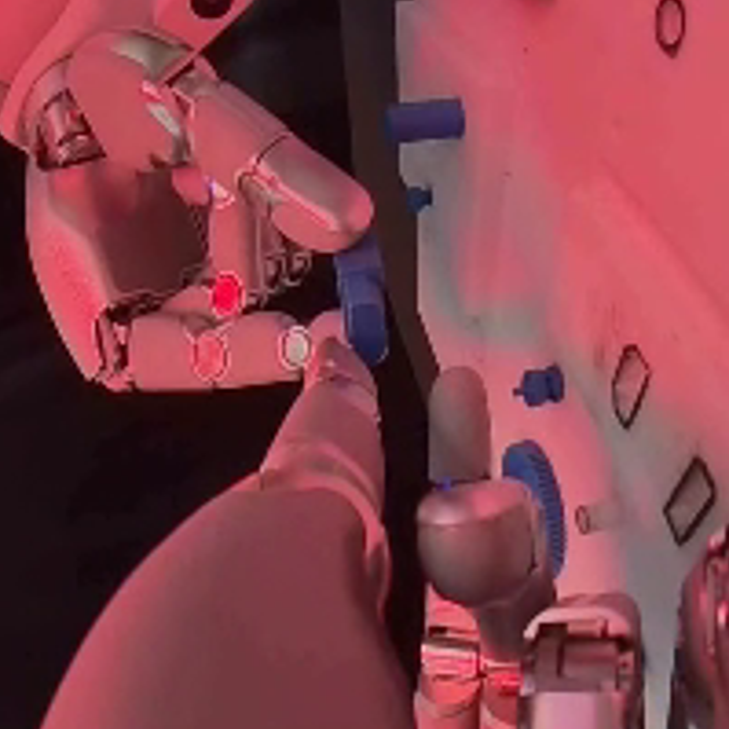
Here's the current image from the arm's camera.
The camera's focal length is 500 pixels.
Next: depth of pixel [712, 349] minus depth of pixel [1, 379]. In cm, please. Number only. -99.8
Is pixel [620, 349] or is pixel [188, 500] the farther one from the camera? pixel [188, 500]
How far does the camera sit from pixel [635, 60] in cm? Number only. 12.3
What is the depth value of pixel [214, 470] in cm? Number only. 79.6
